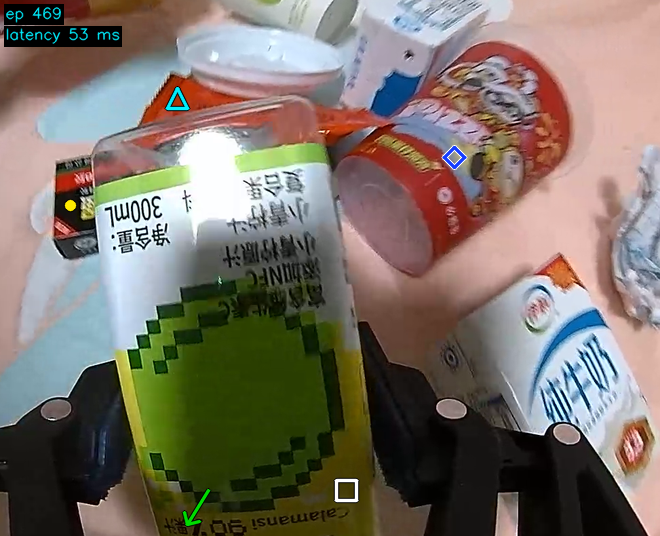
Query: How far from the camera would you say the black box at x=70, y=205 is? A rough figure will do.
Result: The black box at x=70, y=205 sits about 0.15 m away.
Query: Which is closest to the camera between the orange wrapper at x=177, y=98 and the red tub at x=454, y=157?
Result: The nearer one is the red tub.
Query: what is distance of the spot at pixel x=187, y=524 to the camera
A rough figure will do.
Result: Looks like 0.07 m.
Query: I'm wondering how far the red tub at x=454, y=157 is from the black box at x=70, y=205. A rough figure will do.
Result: My estimate is 0.15 m.
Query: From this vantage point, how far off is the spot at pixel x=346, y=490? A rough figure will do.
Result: I'd estimate 0.08 m.
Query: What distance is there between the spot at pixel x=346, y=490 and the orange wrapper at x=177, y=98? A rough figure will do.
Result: roughly 0.18 m
